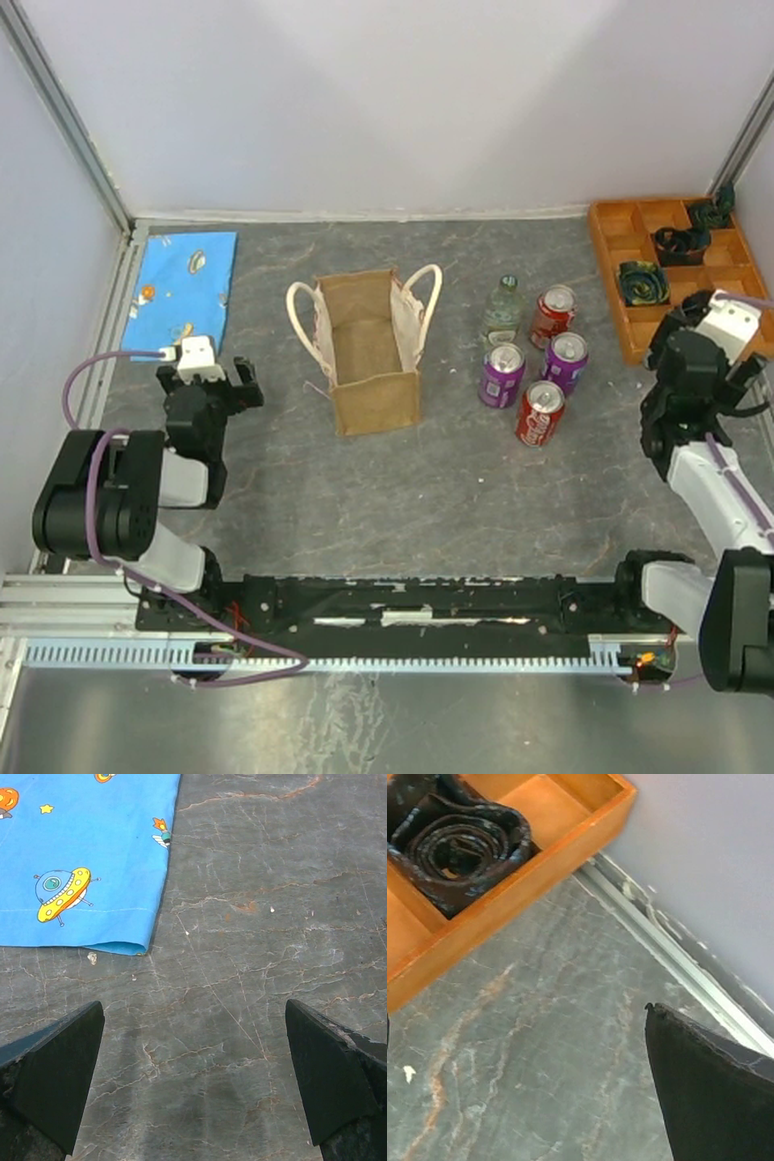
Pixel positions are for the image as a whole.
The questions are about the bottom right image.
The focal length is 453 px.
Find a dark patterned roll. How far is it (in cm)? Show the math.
Position in the image: (452, 827)
Endpoints: (394, 776), (499, 881)
Span in the image = sqrt((499 - 394)^2 + (881 - 776)^2) = 148 px
Physical span ≈ 9.4 cm
Distance from the camera = focal length * physical span / span in the image = 453 * 9.4 / 148 = 28.8 cm
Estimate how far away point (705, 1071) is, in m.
0.103
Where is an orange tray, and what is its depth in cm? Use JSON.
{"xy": [486, 919], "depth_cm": 29.6}
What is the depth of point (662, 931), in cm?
38.7
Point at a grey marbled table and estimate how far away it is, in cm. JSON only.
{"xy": [498, 1152], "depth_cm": 27.2}
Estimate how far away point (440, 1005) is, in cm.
30.4
